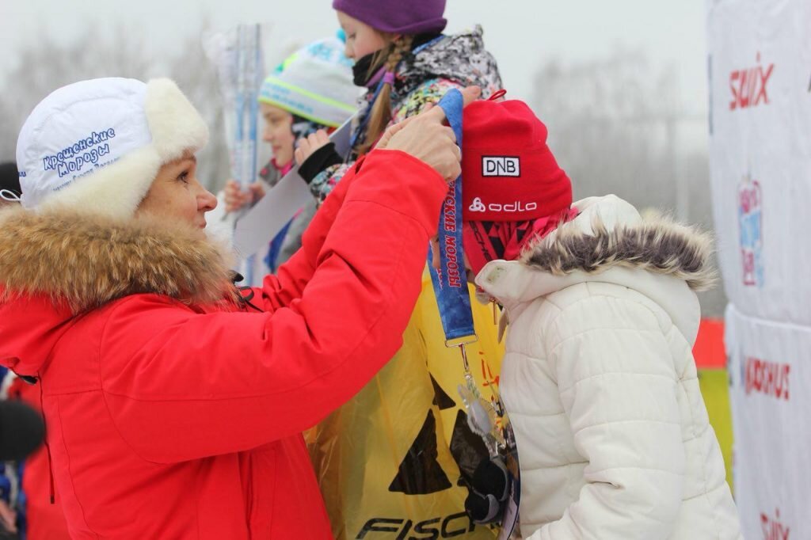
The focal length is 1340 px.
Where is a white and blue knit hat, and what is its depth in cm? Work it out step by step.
Pixel: (314, 85)
Edge pixels: (260, 89), (353, 82)
Apparent size = sqrt((353 - 260)^2 + (89 - 82)^2) = 93 px
Real size: about 21.5 cm
Distance = focal length * real size / apparent size = 1340 * 21.5 / 93 = 309.8 cm
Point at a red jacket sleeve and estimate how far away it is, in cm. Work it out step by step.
Pixel: (280, 347)
Edge pixels: (125, 437), (446, 192)
Apparent size = sqrt((446 - 125)^2 + (437 - 192)^2) = 404 px
Real size: about 45.9 cm
Distance = focal length * real size / apparent size = 1340 * 45.9 / 404 = 152.2 cm
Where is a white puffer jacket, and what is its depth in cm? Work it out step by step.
Pixel: (610, 380)
Edge pixels: (585, 200), (632, 536)
Apparent size = sqrt((632 - 585)^2 + (536 - 200)^2) = 339 px
Real size: about 42.0 cm
Distance = focal length * real size / apparent size = 1340 * 42.0 / 339 = 166.0 cm
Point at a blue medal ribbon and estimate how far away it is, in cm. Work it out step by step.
Pixel: (452, 249)
Edge pixels: (450, 91), (454, 344)
Apparent size = sqrt((454 - 450)^2 + (344 - 91)^2) = 253 px
Real size: about 33.6 cm
Distance = focal length * real size / apparent size = 1340 * 33.6 / 253 = 178.0 cm
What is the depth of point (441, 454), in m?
1.86
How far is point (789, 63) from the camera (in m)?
2.32
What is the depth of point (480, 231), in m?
1.81
